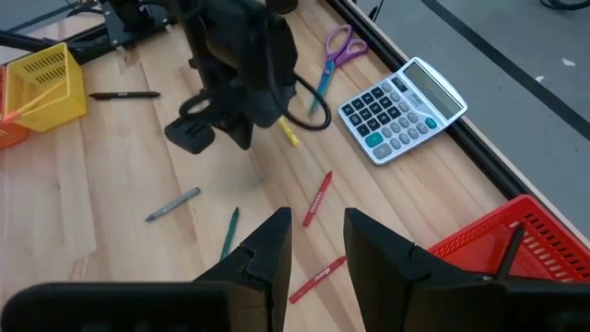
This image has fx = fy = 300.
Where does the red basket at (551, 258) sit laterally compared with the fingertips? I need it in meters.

right by 0.276 m

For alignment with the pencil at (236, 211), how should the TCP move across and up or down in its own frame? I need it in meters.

left by 0.089 m and down by 0.148 m

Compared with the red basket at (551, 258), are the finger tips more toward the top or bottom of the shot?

top

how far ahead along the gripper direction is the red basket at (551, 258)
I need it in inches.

6.9 in

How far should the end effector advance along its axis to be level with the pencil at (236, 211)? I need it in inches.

10.8 in

